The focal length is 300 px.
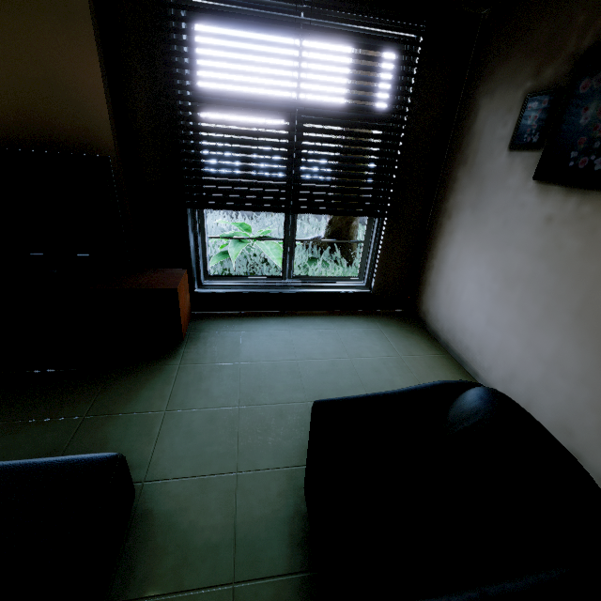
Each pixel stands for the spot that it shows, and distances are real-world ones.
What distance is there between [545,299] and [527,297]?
0.43ft

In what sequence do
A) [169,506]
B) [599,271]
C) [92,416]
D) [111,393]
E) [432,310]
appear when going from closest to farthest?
[169,506]
[599,271]
[92,416]
[111,393]
[432,310]

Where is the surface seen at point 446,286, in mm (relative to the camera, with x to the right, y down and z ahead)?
(1465, -137, 3016)

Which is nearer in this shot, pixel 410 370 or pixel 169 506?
pixel 169 506

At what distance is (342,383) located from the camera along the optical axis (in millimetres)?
2461

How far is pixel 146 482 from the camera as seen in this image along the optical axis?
164cm

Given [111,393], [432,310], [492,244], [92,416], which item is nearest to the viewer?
[92,416]

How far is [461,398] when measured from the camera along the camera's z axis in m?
1.28

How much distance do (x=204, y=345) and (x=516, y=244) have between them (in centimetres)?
269

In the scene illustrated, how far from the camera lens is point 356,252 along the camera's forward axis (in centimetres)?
657

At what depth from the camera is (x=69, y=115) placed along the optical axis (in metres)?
2.29

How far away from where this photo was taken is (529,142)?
2.12 metres

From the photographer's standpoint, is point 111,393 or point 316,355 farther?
point 316,355

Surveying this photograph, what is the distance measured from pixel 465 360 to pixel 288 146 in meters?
2.51

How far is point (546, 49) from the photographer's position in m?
2.00

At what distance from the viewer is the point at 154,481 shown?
165cm

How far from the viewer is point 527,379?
7.05 ft

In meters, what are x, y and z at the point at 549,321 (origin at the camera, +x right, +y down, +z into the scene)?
(1.65, 0.14, 1.99)

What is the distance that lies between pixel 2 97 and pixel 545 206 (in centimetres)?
391

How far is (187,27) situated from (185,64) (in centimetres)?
25

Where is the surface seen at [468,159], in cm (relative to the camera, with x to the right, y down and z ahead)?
(151, -128, 271)

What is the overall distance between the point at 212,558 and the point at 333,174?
2.88 m

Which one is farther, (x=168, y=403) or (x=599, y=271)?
(x=168, y=403)
